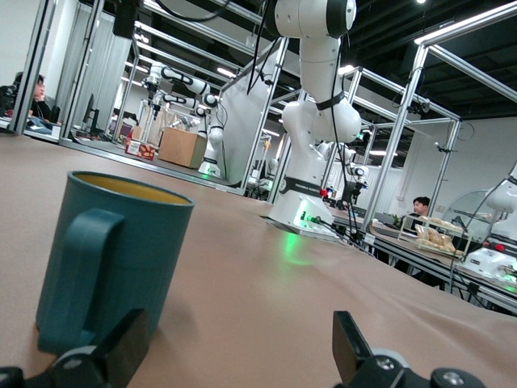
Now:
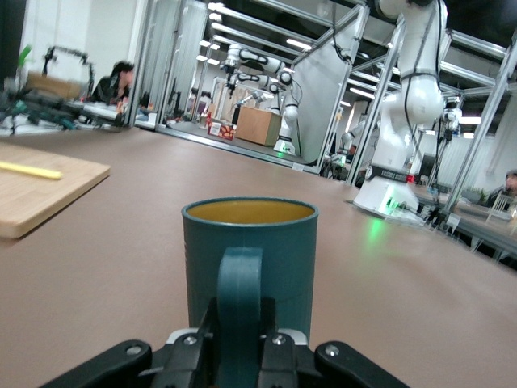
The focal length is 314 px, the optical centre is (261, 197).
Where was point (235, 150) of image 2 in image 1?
[153, 169]
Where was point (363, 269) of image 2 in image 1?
[259, 279]
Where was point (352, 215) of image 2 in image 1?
[267, 229]
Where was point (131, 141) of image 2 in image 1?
[8, 147]
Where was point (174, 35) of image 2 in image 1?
[85, 43]
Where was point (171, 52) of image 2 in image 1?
[82, 60]
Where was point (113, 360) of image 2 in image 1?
on the gripper
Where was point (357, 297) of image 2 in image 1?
[239, 309]
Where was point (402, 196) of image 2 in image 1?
[316, 210]
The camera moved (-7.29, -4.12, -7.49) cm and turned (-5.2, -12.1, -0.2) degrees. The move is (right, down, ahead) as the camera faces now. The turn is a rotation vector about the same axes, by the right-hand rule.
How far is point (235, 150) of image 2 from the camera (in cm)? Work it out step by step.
In image 1: (153, 169)
Lens distortion: small
Corrected for the turn = (153, 169) rotated by (5.2, 12.1, 0.2) degrees = (222, 142)
Disparity in x = 222 - 235 = -13 px
Pixels from centre = 222 - 261 = -39 px
Depth = (focal length * move right - pixels from centre * move ahead) / disparity = (314 * (-7.29) - (-39) * (-7.49)) / (-13) = (-2289.06 - 292.11) / (-13) = -2581.17 / (-13) = 198.6 cm
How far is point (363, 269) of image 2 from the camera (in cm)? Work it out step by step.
In image 1: (259, 279)
Lens distortion: small
Corrected for the turn = (259, 279) rotated by (5.2, 12.1, 0.2) degrees = (325, 251)
Disparity in x = 325 - 363 = -38 px
Pixels from centre = 325 - 261 = 64 px
Depth = (focal length * move right - pixels from centre * move ahead) / disparity = (314 * (-7.29) - 64 * (-7.49)) / (-38) = (-2289.06 - (-479.36)) / (-38) = -1809.7 / (-38) = 47.6 cm
